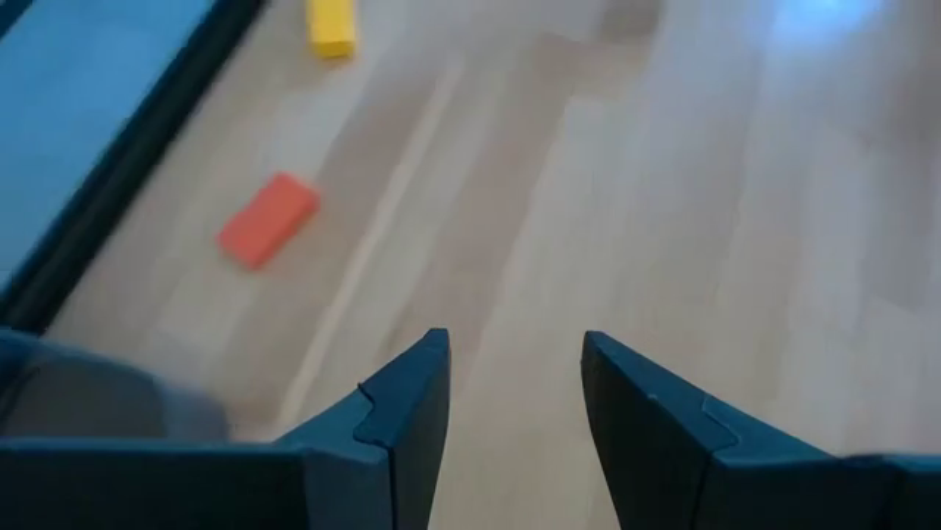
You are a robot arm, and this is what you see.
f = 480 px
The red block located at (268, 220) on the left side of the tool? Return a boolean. True
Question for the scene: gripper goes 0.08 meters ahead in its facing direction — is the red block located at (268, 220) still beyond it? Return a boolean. True
